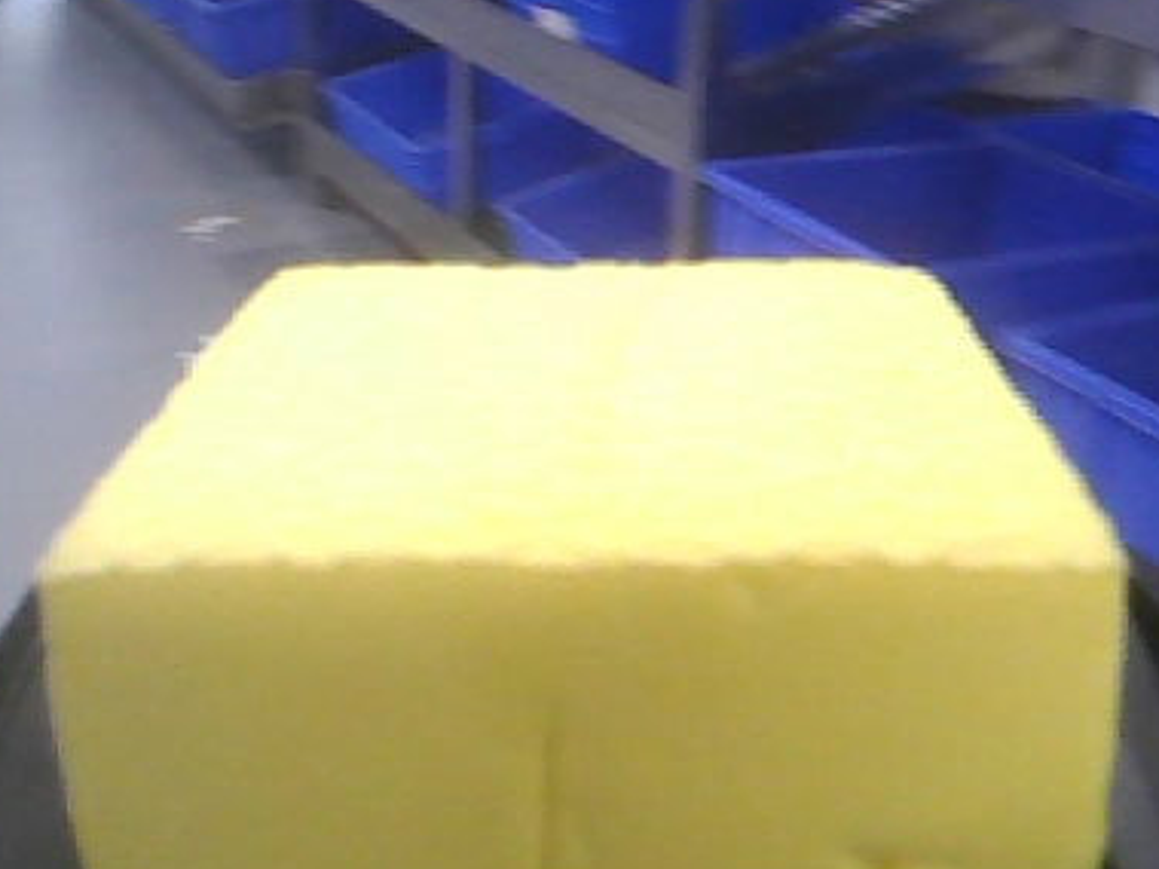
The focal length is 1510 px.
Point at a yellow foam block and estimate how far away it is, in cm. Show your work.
Position in the image: (582, 637)
Opposite edges: (44, 645), (1123, 645)
Size in the image = 1123 − 44 = 1079 px
True size ≈ 5.5 cm
Distance from the camera = focal length × true size ÷ size in the image = 1510 × 5.5 ÷ 1079 = 7.7 cm
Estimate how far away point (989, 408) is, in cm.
9.0
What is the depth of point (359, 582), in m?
0.075
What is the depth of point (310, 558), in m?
0.075
